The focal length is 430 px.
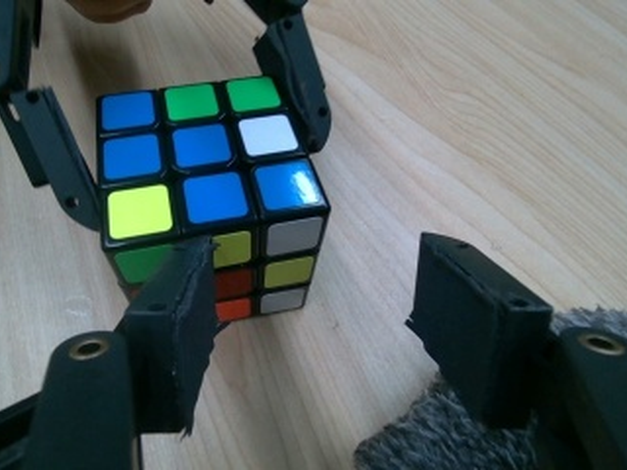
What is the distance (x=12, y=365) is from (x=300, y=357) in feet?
0.308

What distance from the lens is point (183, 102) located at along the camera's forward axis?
105mm

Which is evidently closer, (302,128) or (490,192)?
(302,128)

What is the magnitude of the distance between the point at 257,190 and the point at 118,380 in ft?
0.160

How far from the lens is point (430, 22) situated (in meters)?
0.262

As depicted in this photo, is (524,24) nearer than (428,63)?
No

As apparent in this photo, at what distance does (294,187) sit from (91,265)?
10.1 cm

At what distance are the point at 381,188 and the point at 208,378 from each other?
0.105 metres

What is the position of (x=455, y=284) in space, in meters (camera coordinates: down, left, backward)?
(0.009, -0.027, -0.083)

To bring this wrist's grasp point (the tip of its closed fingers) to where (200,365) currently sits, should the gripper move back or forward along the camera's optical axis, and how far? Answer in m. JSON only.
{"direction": "back", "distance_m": 0.033}

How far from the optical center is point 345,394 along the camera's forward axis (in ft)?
0.454

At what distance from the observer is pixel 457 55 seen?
245 mm

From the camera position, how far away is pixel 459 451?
107mm

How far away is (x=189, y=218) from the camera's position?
86mm

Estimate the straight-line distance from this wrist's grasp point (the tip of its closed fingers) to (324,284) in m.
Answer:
0.048

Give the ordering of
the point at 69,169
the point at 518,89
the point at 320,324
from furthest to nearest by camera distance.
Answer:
1. the point at 518,89
2. the point at 320,324
3. the point at 69,169

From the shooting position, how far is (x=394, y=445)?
11.1cm

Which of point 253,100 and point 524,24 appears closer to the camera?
point 253,100

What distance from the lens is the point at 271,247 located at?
0.097 meters

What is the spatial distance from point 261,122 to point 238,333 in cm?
7.6

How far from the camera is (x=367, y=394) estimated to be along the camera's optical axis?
139 millimetres

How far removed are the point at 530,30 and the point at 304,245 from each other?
9.74 inches

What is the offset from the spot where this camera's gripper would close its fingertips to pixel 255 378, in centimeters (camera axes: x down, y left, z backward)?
(4.0, 1.9, -2.5)

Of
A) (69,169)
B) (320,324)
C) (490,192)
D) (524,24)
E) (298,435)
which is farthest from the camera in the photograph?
(524,24)

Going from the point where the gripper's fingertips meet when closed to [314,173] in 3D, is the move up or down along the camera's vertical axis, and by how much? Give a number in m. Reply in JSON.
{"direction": "up", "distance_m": 0.020}

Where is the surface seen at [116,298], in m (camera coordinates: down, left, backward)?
(0.023, 0.070, -0.146)

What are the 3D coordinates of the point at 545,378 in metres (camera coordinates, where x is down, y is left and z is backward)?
(0.023, -0.037, -0.070)
